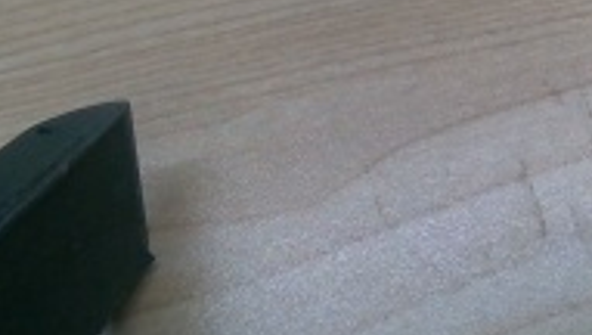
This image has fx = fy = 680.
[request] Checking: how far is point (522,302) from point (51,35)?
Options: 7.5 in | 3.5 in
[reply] 3.5 in
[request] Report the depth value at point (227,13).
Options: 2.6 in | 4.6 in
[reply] 4.6 in
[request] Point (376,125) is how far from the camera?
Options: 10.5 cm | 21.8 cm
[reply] 10.5 cm
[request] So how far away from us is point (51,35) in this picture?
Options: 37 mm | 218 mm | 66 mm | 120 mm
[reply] 120 mm
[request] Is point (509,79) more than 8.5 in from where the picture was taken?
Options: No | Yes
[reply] No
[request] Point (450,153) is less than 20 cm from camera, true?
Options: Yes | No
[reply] Yes
